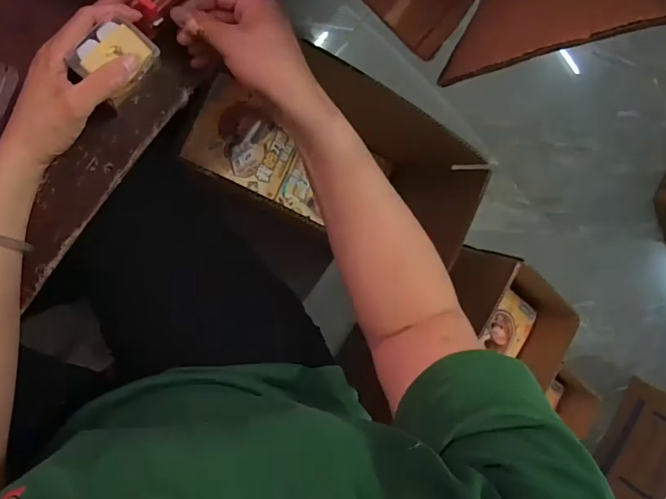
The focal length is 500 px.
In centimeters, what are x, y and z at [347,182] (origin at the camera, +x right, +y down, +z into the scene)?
(1.1, -4.9, 37.0)

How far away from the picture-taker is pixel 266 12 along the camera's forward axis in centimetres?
35.2

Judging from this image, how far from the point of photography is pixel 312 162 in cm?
38.8

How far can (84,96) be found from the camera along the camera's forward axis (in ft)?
0.96

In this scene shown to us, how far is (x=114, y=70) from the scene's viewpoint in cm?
29.6

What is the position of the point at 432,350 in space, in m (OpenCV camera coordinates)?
(0.080, 0.076, 0.382)

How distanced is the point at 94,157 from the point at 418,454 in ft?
1.11

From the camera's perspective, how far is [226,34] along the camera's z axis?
0.35 meters

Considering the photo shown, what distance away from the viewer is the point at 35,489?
21.1 cm

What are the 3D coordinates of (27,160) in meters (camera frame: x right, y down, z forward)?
(-0.202, -0.065, 0.290)

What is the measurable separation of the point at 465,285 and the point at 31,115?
2.497 feet

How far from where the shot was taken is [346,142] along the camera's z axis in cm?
36.4

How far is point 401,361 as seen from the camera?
39.8 cm

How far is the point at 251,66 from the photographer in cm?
35.0
